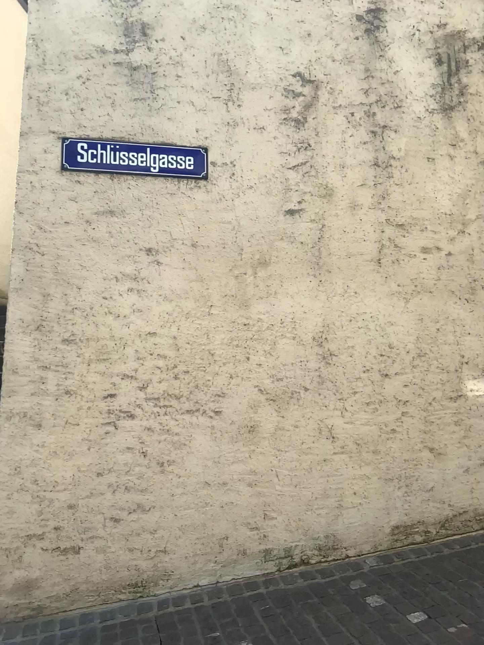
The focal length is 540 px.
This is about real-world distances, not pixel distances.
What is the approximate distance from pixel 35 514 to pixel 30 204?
179cm

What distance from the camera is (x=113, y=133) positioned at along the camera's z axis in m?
3.39

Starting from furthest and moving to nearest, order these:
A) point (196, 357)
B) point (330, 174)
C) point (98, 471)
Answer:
point (330, 174)
point (196, 357)
point (98, 471)

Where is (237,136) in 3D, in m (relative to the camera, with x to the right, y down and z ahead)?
(-0.04, -1.22, 3.56)

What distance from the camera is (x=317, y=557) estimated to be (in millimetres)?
3273

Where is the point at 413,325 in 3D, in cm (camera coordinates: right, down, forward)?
(114, 3, 361)

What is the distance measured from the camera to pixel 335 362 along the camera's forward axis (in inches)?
136

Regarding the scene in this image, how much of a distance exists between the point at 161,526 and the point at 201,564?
32 centimetres

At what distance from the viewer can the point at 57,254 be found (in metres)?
3.21

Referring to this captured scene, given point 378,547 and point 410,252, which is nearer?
point 378,547

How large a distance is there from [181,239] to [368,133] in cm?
152

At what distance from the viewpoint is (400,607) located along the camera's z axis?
2.71 m

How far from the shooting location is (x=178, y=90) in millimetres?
3527

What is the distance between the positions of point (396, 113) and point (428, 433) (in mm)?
2223

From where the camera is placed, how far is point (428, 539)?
3422mm

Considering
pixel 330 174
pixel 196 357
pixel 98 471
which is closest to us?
pixel 98 471

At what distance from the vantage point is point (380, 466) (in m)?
3.44

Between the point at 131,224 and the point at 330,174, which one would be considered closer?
the point at 131,224

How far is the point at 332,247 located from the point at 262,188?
1.97ft

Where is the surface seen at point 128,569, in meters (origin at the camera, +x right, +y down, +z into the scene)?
(-0.65, 1.41, 3.04)

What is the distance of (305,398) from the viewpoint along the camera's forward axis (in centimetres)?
339

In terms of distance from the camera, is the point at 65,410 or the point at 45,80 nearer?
the point at 65,410

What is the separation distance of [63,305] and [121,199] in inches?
29.3
